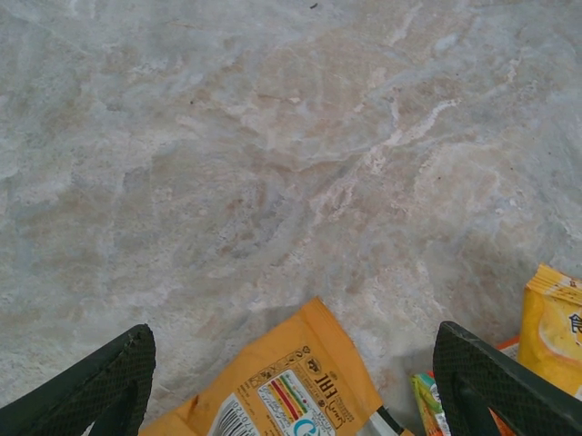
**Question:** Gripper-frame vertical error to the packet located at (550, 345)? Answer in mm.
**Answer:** down: 66 mm

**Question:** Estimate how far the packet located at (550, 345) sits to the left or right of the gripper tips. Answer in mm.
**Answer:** right: 130 mm

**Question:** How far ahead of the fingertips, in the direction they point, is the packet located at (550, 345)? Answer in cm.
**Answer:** 6.0 cm

